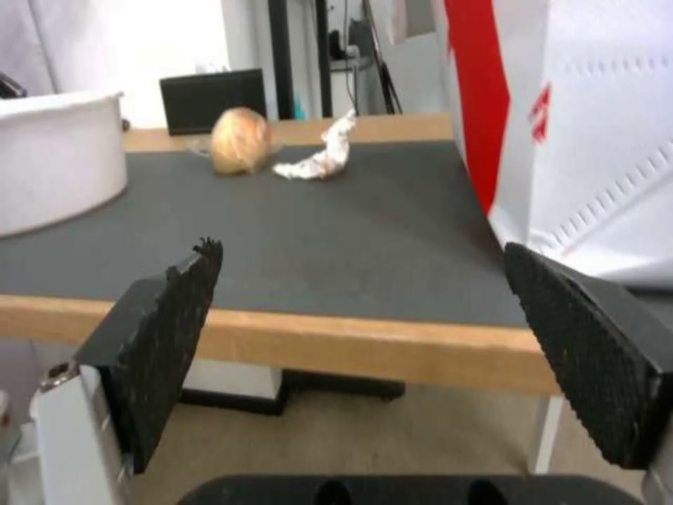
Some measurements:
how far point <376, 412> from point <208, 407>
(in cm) 59.6 cm.
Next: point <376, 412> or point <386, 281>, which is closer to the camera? Point <386, 281>.
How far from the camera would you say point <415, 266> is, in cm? 25.2 cm.
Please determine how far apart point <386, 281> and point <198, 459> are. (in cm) 105.5 cm.
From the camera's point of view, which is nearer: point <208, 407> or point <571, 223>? Point <571, 223>.
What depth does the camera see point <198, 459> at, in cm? 105.6 cm.
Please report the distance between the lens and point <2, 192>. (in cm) 33.1 cm.
